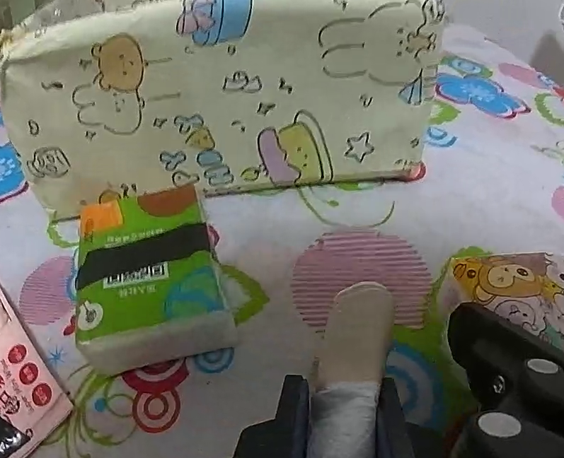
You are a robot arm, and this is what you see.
[INFO] deeper object, point 246,107 vs point 512,268: Point 246,107
[INFO] camera-nearest of point 336,47 and point 345,442: Point 345,442
[INFO] point 308,302 camera range: 0.166 meters
[INFO] depth reading for point 289,85: 0.177 meters
